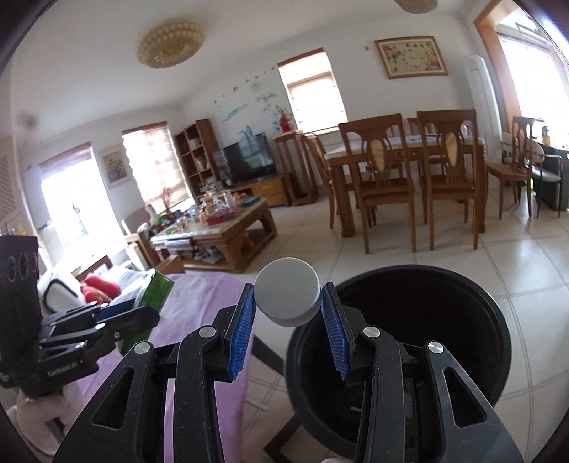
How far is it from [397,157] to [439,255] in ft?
2.67

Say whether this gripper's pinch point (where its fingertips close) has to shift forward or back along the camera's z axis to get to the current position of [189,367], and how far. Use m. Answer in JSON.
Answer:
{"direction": "back", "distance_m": 0.072}

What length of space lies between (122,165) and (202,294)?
4.04 m

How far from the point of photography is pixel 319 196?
11.554 feet

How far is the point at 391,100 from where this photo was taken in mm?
2527

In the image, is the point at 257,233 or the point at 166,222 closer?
the point at 257,233

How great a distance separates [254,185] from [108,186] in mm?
2618

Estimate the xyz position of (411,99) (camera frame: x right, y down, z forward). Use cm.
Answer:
(185.1, -203.8, 238.1)

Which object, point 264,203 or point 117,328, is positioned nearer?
point 117,328

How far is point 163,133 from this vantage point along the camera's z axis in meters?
3.75

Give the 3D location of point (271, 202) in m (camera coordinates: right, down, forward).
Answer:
(-0.249, -0.584, 3.586)

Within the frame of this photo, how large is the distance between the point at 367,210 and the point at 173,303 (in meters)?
1.98

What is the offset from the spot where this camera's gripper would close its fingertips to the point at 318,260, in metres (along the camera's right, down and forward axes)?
(0.267, 0.156, 1.711)

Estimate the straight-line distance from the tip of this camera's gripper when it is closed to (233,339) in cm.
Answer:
5.6

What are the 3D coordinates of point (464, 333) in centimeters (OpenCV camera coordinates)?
(25.3, 13.5, 21.3)

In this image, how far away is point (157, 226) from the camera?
3.01m

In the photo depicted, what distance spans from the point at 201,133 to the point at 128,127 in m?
1.55

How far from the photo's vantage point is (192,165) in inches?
165.31

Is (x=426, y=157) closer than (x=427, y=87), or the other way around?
(x=426, y=157)

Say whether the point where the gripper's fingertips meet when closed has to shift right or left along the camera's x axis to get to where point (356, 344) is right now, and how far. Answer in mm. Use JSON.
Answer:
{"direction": "right", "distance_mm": 26}

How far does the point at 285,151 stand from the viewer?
3.30 metres

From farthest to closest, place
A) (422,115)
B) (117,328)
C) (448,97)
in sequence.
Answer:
(448,97) → (422,115) → (117,328)

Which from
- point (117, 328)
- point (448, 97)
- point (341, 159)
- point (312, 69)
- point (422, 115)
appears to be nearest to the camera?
point (117, 328)

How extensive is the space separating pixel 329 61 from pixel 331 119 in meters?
1.00

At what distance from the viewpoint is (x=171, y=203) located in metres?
3.92

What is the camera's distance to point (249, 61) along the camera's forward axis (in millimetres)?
2969

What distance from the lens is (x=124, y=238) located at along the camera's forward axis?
2888 millimetres
